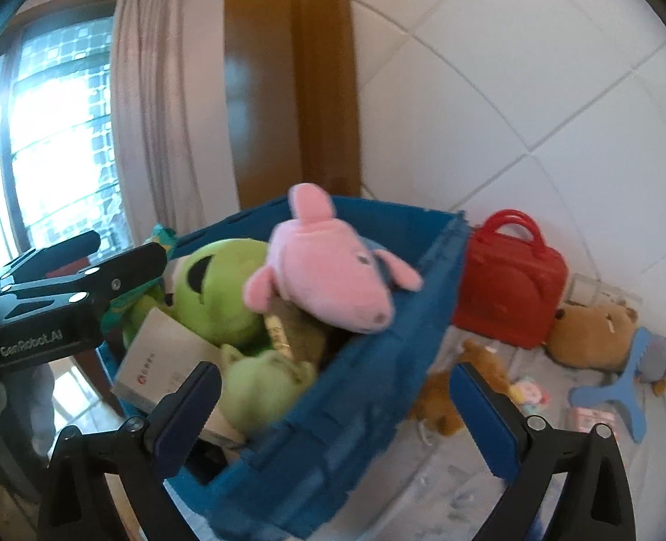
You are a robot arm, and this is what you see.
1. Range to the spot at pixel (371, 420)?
It's roughly 7.8 inches from the lens.
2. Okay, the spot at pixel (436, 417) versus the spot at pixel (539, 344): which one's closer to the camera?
The spot at pixel (436, 417) sits closer.
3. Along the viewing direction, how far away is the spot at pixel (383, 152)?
It's about 26.6 inches away.
